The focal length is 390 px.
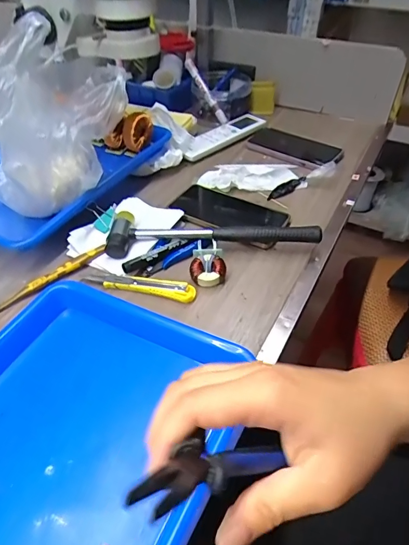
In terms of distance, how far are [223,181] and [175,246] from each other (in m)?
0.165

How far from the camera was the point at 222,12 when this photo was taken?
30.49 inches

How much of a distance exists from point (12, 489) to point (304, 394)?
26.9 centimetres

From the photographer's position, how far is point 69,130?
0.451m

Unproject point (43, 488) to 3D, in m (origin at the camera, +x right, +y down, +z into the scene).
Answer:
(-0.130, 0.175, 0.312)

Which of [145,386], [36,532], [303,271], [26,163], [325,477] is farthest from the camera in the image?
[303,271]

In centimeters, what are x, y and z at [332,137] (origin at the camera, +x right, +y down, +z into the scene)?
(28.3, -29.8, 88.4)

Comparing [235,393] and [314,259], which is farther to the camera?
[314,259]

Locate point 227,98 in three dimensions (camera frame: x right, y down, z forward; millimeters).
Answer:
(42, -321, 736)

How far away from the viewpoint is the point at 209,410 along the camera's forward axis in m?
0.175

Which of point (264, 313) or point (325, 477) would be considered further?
point (264, 313)

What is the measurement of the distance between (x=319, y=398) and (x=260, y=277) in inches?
12.17

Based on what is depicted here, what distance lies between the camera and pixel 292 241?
1.619 ft

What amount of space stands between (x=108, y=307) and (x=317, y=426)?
29.2 cm

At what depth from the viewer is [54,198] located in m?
0.494

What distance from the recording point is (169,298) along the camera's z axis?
1.480 ft

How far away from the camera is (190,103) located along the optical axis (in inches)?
30.34

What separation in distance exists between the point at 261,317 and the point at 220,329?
51mm

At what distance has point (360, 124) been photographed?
2.686 feet

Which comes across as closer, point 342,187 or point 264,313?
point 264,313

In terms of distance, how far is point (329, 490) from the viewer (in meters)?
0.169

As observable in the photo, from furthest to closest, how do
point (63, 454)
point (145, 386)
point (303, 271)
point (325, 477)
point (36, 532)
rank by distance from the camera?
point (303, 271)
point (145, 386)
point (63, 454)
point (36, 532)
point (325, 477)

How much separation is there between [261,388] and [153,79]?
29.34 inches
